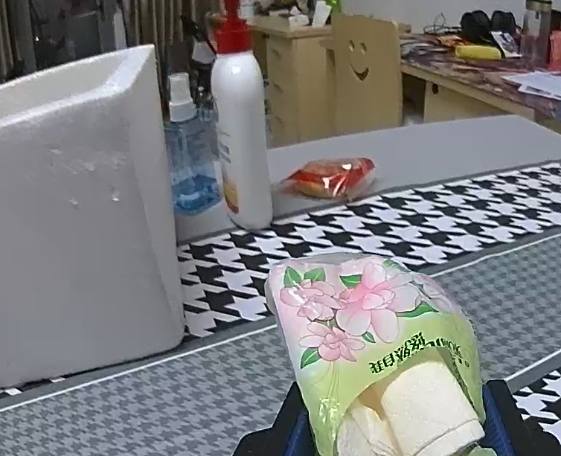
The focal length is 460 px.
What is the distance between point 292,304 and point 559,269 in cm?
27.9

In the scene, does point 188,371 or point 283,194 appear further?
point 283,194

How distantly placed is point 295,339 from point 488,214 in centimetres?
32.7

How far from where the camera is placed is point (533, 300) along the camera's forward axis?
27.8cm

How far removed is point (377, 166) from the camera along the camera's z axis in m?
0.49

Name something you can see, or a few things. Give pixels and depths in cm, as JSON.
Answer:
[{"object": "houndstooth table", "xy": [543, 218], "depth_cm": 37.1}]

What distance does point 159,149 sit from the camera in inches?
13.07

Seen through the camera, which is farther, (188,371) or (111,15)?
(111,15)

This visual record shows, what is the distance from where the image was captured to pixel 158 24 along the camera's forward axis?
331.6 centimetres

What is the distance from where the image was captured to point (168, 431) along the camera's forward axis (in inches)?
8.91

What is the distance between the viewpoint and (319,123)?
1.93 metres

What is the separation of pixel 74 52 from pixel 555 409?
4025 millimetres

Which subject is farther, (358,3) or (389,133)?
(358,3)

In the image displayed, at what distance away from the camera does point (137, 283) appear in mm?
247

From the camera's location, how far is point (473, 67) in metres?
0.99

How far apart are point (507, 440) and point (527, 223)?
0.34 metres

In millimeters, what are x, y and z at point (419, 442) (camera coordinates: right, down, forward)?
(29, 47, 90)

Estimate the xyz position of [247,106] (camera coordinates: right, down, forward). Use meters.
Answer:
(-0.028, -0.092, 0.341)
